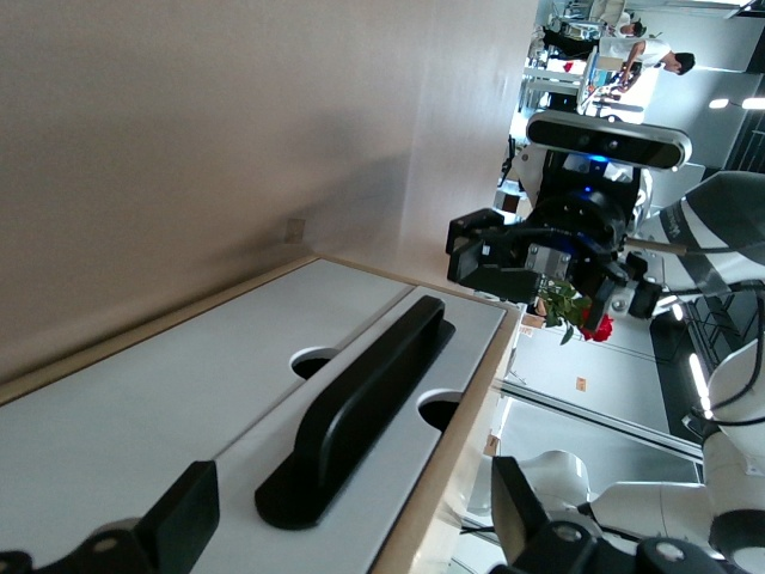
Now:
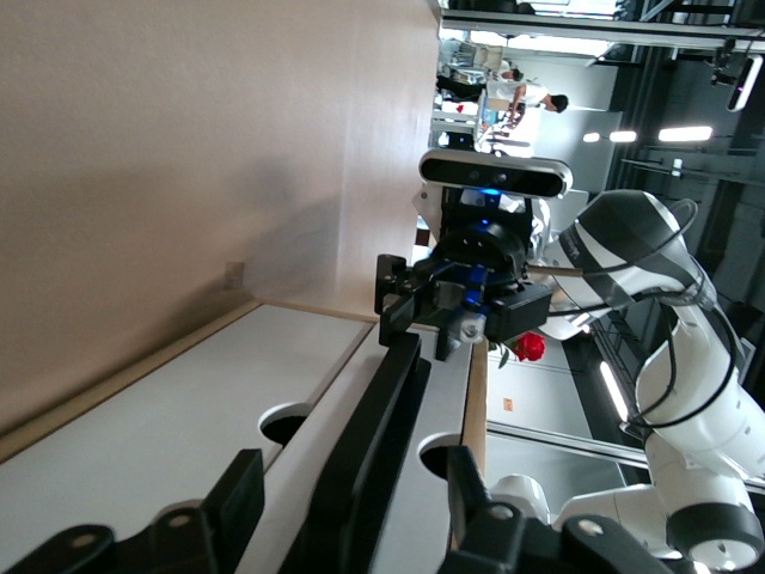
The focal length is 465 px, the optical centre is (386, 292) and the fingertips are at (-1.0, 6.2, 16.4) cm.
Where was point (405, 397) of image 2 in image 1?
[420, 355]
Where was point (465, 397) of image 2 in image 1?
[479, 361]
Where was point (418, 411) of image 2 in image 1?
[429, 368]
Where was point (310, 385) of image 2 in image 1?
[341, 334]
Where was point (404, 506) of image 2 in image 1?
[390, 443]
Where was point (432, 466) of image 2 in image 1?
[428, 417]
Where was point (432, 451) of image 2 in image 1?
[432, 404]
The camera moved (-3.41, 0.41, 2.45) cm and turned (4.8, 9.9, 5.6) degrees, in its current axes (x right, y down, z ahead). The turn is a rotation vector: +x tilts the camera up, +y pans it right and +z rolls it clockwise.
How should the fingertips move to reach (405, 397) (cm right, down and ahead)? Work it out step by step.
Same point in image 1: (420, 355)
Lens distortion: small
Without the rotation = (420, 355) rotated by (-4.8, -9.9, -5.6) degrees = (347, 396)
Disparity in x = 347 − 405 = -58 px
Pixels from centre = 347 − 386 = -39 px
Depth = (focal length × move right − pixels from centre × move ahead) / disparity = (465 × (-3.41) − (-39) × 2.45) / (-58) = (-1585.65 − (-95.55)) / (-58) = -1490.1 / (-58) = 25.7 cm
Right of the camera = (x − centre x) × depth / focal length = (405 − 386) × 25.7 / 465 = 1.1 cm
Down from the camera = (y − centre y) × depth / focal length = (397 − 292) × 25.7 / 465 = 5.8 cm
From the fingertips = (right, down, depth) − fingertips = (1.1, 5.8, 25.7) − (-1.0, 6.2, 16.4) = (2.1, -0.4, 9.3) cm
If I closed now, would that point be between the fingertips? no
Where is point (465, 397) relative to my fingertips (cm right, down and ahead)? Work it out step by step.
Same point in image 1: (479, 361)
Lens distortion: small
Without the rotation = (479, 361) rotated by (-4.8, -9.9, -5.6) degrees = (406, 394)
Disparity in x = 406 − 465 = -59 px
Pixels from centre = 406 − 386 = 20 px
Depth = (focal length × move right − pixels from centre × move ahead) / disparity = (465 × (-3.41) − 20 × 2.45) / (-59) = (-1585.65 − 49) / (-59) = -1634.65 / (-59) = 27.7 cm
Right of the camera = (x − centre x) × depth / focal length = (465 − 386) × 27.7 / 465 = 4.7 cm
Down from the camera = (y − centre y) × depth / focal length = (397 − 292) × 27.7 / 465 = 6.3 cm
From the fingertips = (right, down, depth) − fingertips = (4.7, 6.3, 27.7) − (-1.0, 6.2, 16.4) = (5.7, 0.1, 11.3) cm
If I closed now, would that point be between the fingertips? no
